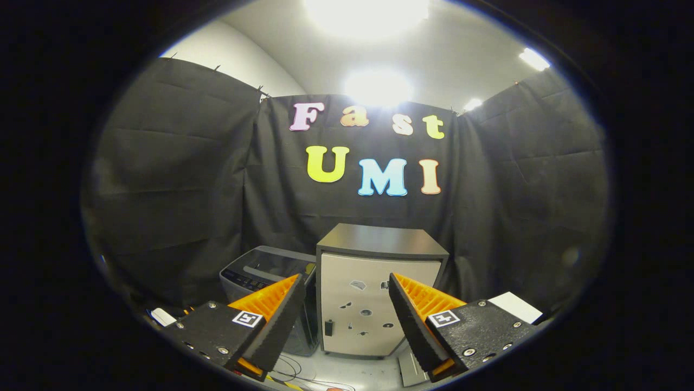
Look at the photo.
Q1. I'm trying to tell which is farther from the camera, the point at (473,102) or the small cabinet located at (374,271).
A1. the point at (473,102)

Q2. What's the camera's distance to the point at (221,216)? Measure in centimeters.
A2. 96.5 centimeters

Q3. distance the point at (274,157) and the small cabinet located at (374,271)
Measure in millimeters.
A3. 1164 millimeters

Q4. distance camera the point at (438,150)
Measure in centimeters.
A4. 126.9 centimeters

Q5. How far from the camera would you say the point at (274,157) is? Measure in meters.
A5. 1.218 meters

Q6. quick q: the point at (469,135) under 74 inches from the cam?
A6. yes

